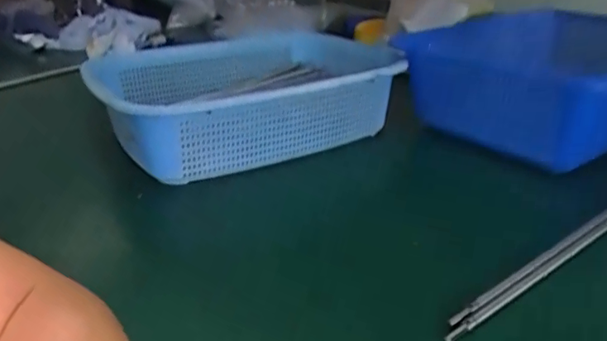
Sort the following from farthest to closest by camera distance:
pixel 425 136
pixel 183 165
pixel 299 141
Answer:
1. pixel 425 136
2. pixel 299 141
3. pixel 183 165

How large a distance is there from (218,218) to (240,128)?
17.3 cm

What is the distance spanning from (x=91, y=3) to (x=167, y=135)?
889 millimetres

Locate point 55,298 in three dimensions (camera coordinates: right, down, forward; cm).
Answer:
(-12.6, 6.5, 26.5)

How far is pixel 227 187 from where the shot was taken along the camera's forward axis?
0.595 meters

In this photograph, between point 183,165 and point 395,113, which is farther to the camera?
point 395,113

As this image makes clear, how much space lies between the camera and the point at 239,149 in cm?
50.3

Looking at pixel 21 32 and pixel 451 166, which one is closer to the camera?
pixel 451 166

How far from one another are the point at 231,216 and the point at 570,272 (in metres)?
0.356

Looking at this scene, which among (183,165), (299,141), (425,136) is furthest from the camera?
(425,136)

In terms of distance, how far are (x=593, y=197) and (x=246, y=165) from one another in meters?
0.346

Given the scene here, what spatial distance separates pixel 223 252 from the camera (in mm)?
647

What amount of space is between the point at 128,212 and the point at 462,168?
0.424 meters

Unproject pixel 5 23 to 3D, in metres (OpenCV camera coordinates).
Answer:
(-0.532, -0.262, 0.933)

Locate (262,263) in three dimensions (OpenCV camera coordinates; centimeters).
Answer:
(-4.9, 11.1, 62.6)

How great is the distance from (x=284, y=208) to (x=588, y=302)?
31.0cm

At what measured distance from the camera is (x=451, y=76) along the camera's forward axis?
1.861ft

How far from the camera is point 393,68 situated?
0.540 m

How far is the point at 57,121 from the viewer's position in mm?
680

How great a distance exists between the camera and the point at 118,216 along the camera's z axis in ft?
2.266

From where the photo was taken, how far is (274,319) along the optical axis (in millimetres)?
648

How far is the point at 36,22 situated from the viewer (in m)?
0.949
